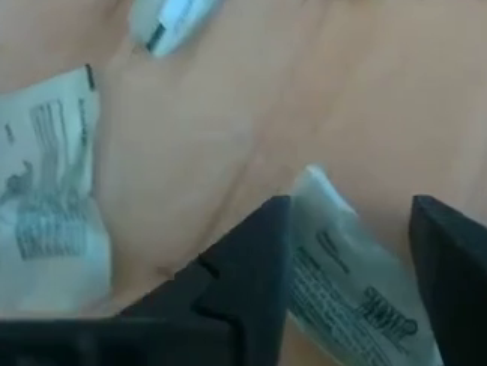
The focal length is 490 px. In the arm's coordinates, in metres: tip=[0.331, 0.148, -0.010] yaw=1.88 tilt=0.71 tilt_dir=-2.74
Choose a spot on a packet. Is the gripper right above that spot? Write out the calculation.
Packet: pixel (322, 225)
Going straight down, the gripper lands at: (364, 222)
Error right in the image ~ -0.009 m
Error up in the image ~ -0.001 m
Image right, in the arm's axes = (cos(yaw), sin(yaw)) = (cos(1.88), sin(1.88)) = (-0.304, 0.953)
Image up, in the arm's axes = (-sin(yaw), cos(yaw)) = (-0.953, -0.304)
Move = error right * image right + error up * image up = -0.009 * (-0.304, 0.953) + (-0.001) * (-0.953, -0.304) = (0.004, -0.008) m
Target = tip + move = (0.331, 0.148) + (0.004, -0.008) = (0.335, 0.140) m
Distance to move = sqrt(0.004**2 + (-0.008)**2) = 0.009 m
Lined up (within 0.02 m)? 0.009 < 0.02, so yes
